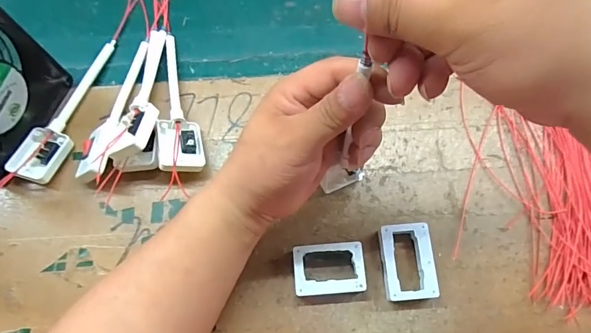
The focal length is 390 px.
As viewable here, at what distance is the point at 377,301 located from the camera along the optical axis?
314 millimetres

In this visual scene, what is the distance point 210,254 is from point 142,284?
47mm

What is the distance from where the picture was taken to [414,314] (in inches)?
12.17

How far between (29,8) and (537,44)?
18.76 inches

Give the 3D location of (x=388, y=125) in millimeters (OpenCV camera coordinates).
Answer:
(88, -38, 365)

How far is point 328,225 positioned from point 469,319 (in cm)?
13.7

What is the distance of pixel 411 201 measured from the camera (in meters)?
0.342

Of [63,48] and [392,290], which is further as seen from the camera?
[63,48]

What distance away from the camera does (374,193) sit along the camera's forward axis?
34.5 centimetres

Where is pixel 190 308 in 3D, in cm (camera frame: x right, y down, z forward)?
(-7.0, 9.5, 25.8)

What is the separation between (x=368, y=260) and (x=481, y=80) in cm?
20.4

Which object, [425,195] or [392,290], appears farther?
[425,195]

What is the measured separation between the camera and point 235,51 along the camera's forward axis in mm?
403

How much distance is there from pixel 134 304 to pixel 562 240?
0.335 m

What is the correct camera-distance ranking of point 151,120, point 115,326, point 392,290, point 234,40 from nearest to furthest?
point 115,326
point 392,290
point 151,120
point 234,40

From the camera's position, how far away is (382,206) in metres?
0.341

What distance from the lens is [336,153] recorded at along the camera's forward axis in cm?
29.8

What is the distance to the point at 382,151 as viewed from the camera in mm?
358

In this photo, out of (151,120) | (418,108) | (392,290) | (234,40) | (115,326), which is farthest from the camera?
(234,40)

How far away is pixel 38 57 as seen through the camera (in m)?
0.352

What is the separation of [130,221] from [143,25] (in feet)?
0.671

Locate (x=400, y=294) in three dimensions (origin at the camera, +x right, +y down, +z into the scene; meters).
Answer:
(0.083, 0.101, 0.300)

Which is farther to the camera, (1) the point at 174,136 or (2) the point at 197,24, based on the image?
(2) the point at 197,24
